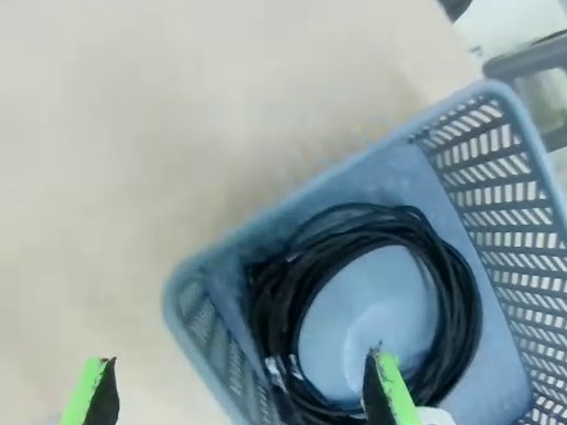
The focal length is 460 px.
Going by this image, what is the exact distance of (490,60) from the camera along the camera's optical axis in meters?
1.300

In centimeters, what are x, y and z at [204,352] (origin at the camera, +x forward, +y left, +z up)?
(21.6, 3.8, -6.8)

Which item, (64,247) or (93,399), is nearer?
(93,399)

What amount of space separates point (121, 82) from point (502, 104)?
0.853ft

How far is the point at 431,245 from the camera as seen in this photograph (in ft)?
1.126

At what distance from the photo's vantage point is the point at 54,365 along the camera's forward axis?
1.027 feet

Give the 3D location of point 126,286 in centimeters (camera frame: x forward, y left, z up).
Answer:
(32.3, 11.5, -5.4)

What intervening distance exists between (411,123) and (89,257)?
24.0 cm

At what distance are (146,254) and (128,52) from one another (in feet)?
0.504

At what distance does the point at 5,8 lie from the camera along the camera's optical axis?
1.004ft

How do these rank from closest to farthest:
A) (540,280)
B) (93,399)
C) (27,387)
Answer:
(93,399)
(540,280)
(27,387)

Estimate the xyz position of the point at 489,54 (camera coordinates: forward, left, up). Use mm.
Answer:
(1318, -658, 502)

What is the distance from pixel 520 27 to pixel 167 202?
4.905 ft

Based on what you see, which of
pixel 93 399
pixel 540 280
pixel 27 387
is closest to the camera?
pixel 93 399

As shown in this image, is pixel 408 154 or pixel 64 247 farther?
pixel 408 154

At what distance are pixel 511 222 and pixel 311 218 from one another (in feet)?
0.469

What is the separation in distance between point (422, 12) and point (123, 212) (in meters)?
0.292

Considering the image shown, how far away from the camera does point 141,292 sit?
324 mm

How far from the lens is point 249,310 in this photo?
32.8 cm

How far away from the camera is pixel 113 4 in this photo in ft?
1.050

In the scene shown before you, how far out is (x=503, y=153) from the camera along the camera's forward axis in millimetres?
263

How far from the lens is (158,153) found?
32.6 cm

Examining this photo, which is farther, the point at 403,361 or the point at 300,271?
the point at 403,361
